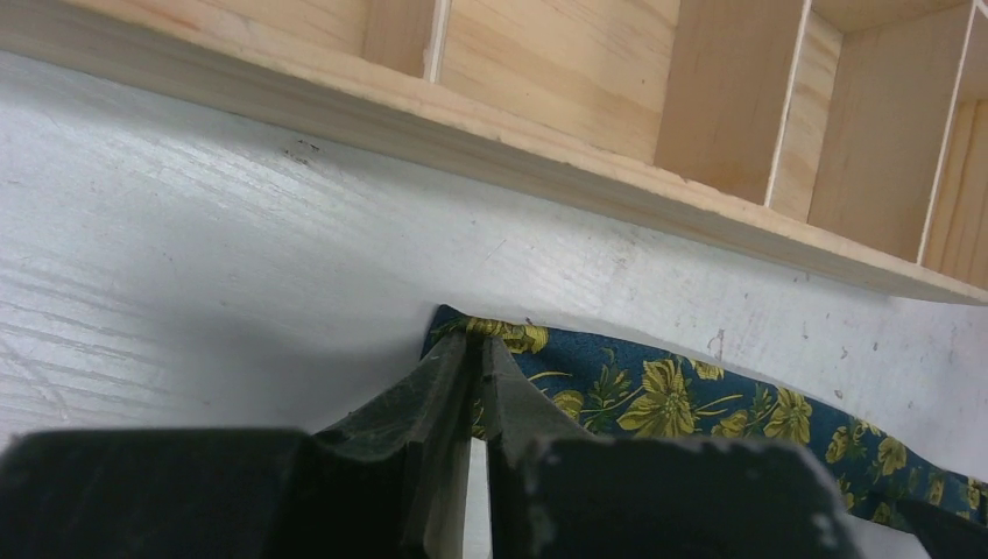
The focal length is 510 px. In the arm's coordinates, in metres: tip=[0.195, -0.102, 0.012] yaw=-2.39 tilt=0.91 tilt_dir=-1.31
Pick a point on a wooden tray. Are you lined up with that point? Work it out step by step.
Wooden tray: at (763, 127)
Going straight down, the gripper lands at: (459, 337)
Error right in the image ≈ 0.077 m
Error up in the image ≈ 0.063 m
Image right, in the arm's axes = (cos(yaw), sin(yaw)) = (cos(-2.39), sin(-2.39)) = (-0.731, -0.683)
Image up, in the arm's axes = (-sin(yaw), cos(yaw)) = (0.683, -0.731)
Move = error right * image right + error up * image up = 0.077 * (-0.731, -0.683) + 0.063 * (0.683, -0.731) = (-0.013, -0.099) m
Target = tip + move = (0.195, -0.102) + (-0.013, -0.099) = (0.182, -0.201) m
Length of the move = sqrt((-0.013)^2 + (-0.099)^2) = 0.100 m
Lined up (within 0.02 m)? 0.100 >= 0.02, so no
